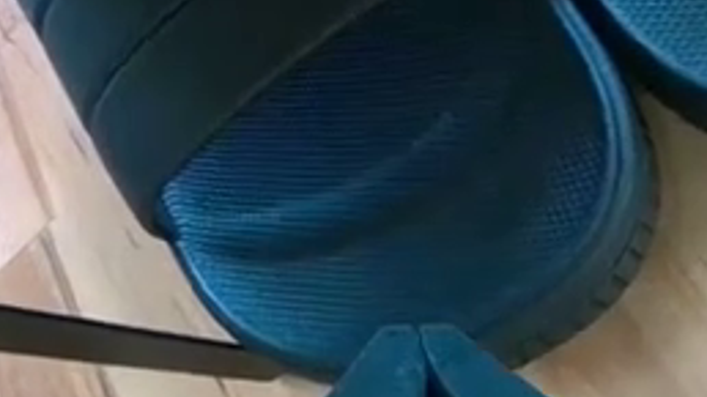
How far from the camera would you say the spot at 390,206 is in inches? Roughly is fine. Answer: 7
How far from the camera would you say the spot at 80,28 is in inches? Roughly is fine. Answer: 7
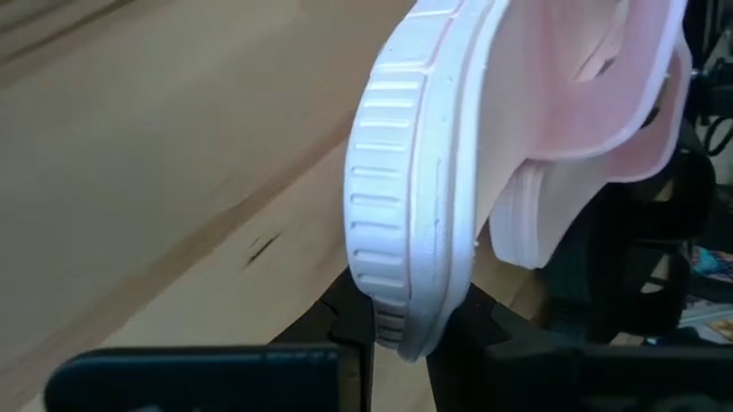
How far from the camera would you say the spot at 647,292 is in inches? Roughly is fine. Answer: 13
How far from the camera would you say the spot at 323,42 is in inches? Roughly is fine. Answer: 5
